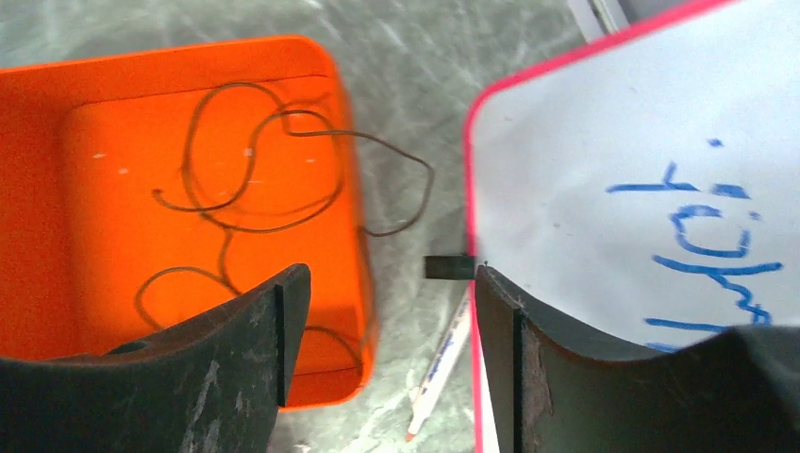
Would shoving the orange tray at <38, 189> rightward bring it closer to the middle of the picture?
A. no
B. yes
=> B
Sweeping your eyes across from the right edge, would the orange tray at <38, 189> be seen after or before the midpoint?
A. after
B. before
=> A
